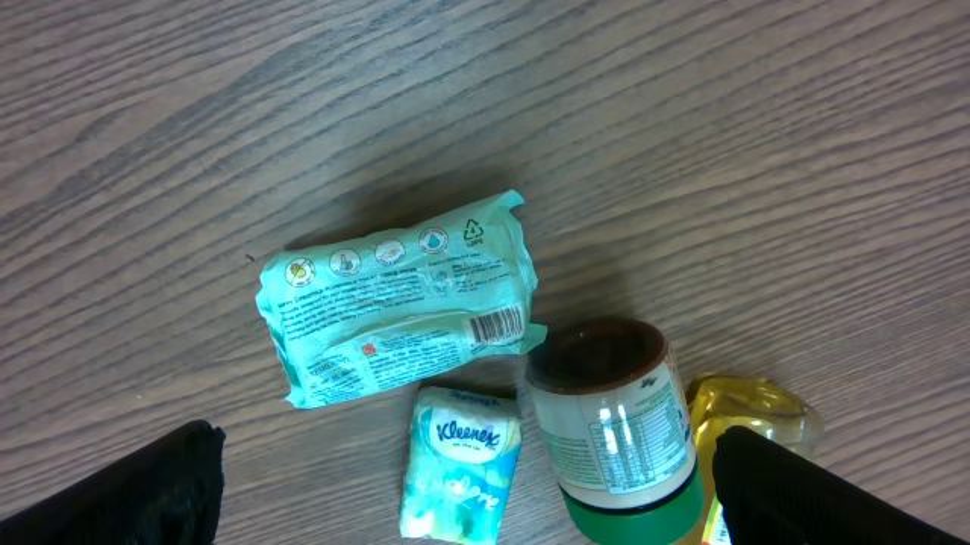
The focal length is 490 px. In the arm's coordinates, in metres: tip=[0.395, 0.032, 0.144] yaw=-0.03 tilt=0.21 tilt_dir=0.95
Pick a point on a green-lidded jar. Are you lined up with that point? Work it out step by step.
Green-lidded jar: at (600, 376)
Where the gripper would land: (448, 276)
Gap right in the picture ≈ 0.060 m
Gap up in the picture ≈ -0.035 m
Picture right, in the arm's axes = (cos(yaw), sin(yaw)) = (cos(-0.03), sin(-0.03)) = (1.000, -0.030)
Picture up, in the arm's axes = (-sin(yaw), cos(yaw)) = (0.030, 1.000)
Move = gap right × picture right + gap up × picture up = 0.060 × (1.000, -0.030) + (-0.035) × (0.030, 1.000) = (0.059, -0.037) m
Goal = tip + move = (0.395, 0.032) + (0.059, -0.037) = (0.454, -0.005) m
Length of the move = √(0.059² + (-0.037)²) = 0.070 m
Lined up (within 0.02 m)? 0.070 ≥ 0.02, so no
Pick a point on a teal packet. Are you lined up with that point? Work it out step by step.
Teal packet: at (396, 303)
Where the gripper would land: (448, 276)
Gap right in the picture ≈ -0.024 m
Gap up in the picture ≈ -0.012 m
Picture right, in the arm's axes = (cos(yaw), sin(yaw)) = (cos(-0.03), sin(-0.03)) = (1.000, -0.030)
Picture up, in the arm's axes = (-sin(yaw), cos(yaw)) = (0.030, 1.000)
Move = gap right × picture right + gap up × picture up = -0.024 × (1.000, -0.030) + (-0.012) × (0.030, 1.000) = (-0.024, -0.011) m
Goal = tip + move = (0.395, 0.032) + (-0.024, -0.011) = (0.371, 0.021) m
Length of the move = √((-0.024)² + (-0.011)²) = 0.026 m
Lined up (within 0.02 m)? 0.026 ≥ 0.02, so no
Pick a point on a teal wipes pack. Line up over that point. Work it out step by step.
Teal wipes pack: at (466, 432)
Where the gripper would land: (448, 276)
Gap right in the picture ≈ 0.006 m
Gap up in the picture ≈ -0.075 m
Picture right, in the arm's axes = (cos(yaw), sin(yaw)) = (cos(-0.03), sin(-0.03)) = (1.000, -0.030)
Picture up, in the arm's axes = (-sin(yaw), cos(yaw)) = (0.030, 1.000)
Move = gap right × picture right + gap up × picture up = 0.006 × (1.000, -0.030) + (-0.075) × (0.030, 1.000) = (0.004, -0.075) m
Goal = tip + move = (0.395, 0.032) + (0.004, -0.075) = (0.399, -0.043) m
Length of the move = √(0.004² + (-0.075)²) = 0.075 m
Lined up before moving (within 0.02 m)? 0.075 ≥ 0.02, so no
